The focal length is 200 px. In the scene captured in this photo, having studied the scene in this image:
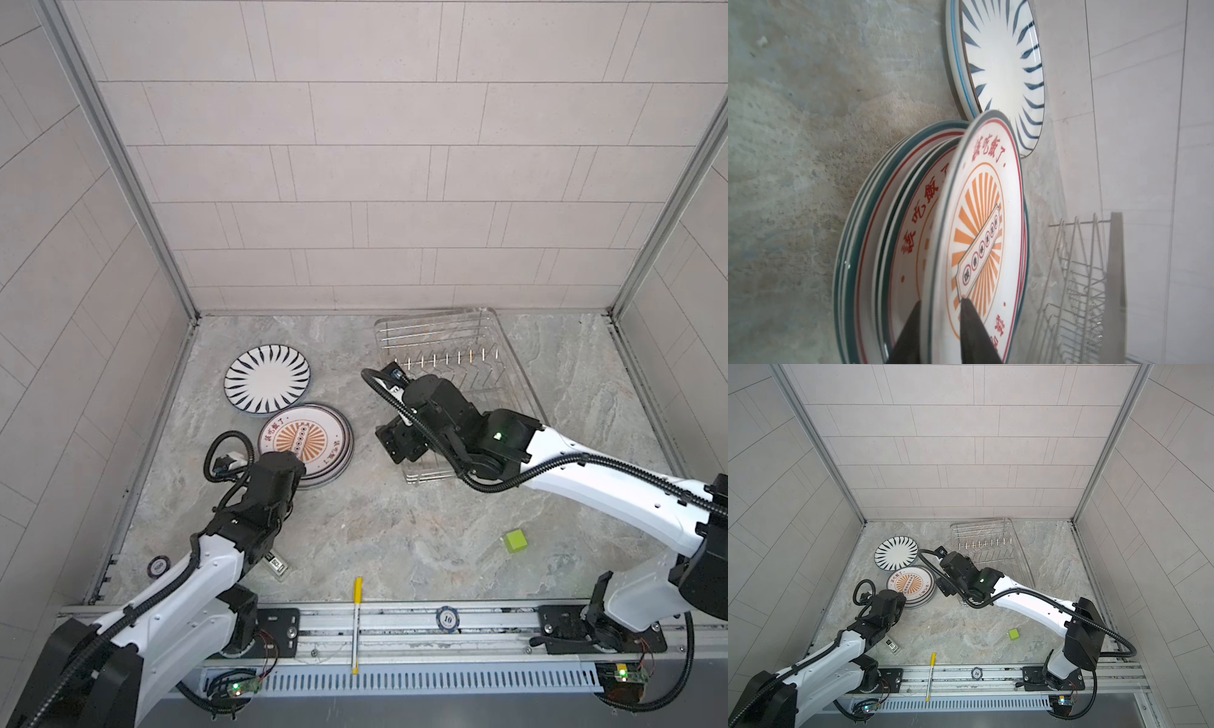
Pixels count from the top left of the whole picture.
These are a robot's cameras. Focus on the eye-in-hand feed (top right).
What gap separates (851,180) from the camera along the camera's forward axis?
4.57 inches

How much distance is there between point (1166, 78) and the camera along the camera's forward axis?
417 millimetres

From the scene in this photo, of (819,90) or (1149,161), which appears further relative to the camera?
(1149,161)

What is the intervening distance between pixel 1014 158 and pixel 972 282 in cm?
9.9

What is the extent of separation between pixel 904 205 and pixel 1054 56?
0.50 metres

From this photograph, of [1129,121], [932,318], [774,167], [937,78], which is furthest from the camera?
[1129,121]

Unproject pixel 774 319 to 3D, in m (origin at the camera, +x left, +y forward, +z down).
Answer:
(0.094, 0.082, 0.061)

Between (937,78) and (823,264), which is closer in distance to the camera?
(823,264)

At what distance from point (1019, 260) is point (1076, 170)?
411mm

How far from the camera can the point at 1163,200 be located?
50.3 cm

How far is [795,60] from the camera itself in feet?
0.32

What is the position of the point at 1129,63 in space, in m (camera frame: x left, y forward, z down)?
(-0.284, 0.428, -0.200)

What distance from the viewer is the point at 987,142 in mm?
133

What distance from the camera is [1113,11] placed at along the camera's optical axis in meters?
0.41

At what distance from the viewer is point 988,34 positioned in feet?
0.75

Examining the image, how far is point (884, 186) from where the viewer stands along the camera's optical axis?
0.300 feet

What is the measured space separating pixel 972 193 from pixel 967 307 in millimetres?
60

